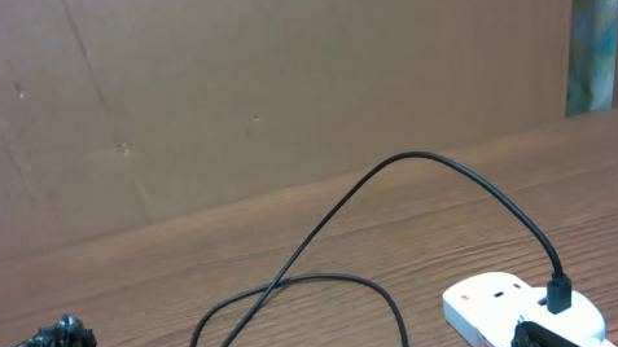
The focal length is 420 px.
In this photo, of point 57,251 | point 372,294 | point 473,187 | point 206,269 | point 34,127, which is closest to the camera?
point 372,294

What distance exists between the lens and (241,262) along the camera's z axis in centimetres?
47.7

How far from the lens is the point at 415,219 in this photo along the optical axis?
1.577ft

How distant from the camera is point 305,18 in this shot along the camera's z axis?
561mm

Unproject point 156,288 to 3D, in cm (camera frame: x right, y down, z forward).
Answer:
(-17.1, 12.8, 46.4)

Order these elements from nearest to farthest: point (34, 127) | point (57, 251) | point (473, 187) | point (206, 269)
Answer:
1. point (206, 269)
2. point (473, 187)
3. point (34, 127)
4. point (57, 251)

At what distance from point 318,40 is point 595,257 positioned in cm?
40.5

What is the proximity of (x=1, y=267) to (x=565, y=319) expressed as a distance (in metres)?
0.700

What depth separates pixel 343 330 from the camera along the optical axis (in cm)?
34.7

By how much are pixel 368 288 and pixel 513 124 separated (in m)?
0.412

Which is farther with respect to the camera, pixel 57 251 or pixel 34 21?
pixel 57 251

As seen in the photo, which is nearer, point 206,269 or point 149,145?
point 206,269

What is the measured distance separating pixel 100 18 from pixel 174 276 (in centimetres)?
33.6

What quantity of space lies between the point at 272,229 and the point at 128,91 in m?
0.269

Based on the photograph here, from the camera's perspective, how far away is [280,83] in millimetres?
586

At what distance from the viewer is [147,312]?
0.427 metres

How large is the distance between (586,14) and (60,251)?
32.90 inches

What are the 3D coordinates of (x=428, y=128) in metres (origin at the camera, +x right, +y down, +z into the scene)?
(0.179, -0.067, 0.636)

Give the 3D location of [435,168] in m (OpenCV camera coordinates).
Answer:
(0.178, -0.006, 0.589)

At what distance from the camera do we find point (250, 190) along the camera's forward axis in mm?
634

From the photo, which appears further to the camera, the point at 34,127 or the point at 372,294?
the point at 34,127

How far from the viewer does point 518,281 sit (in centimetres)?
32.1

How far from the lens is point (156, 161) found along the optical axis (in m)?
0.601
